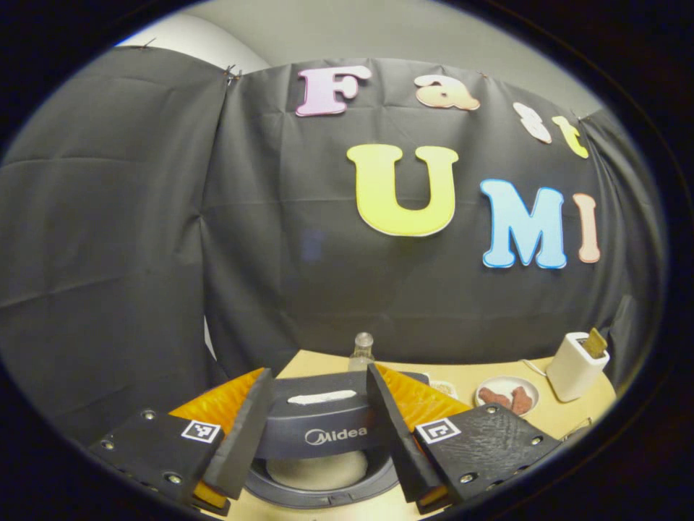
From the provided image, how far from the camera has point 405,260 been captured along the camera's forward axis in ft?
2.237

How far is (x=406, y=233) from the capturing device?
26.38 inches

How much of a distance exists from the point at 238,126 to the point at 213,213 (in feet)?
1.473

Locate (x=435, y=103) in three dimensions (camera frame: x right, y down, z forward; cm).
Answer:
(36.0, -66.8, 63.6)

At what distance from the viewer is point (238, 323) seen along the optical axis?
2.648 feet

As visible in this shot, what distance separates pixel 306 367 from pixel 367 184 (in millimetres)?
701

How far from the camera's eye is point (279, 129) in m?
0.737

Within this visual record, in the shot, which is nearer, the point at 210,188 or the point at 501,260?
the point at 501,260

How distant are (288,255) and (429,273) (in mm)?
453

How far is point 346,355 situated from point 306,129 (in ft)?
3.118

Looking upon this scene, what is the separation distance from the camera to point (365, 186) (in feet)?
2.256

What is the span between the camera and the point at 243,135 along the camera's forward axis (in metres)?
0.746

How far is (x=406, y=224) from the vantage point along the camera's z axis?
67.1cm

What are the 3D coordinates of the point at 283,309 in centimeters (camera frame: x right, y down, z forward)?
(-21.8, 19.4, 76.5)

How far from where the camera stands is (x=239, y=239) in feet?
2.507

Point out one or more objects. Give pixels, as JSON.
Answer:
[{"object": "lid", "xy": [321, 420]}]

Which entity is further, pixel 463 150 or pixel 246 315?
pixel 246 315
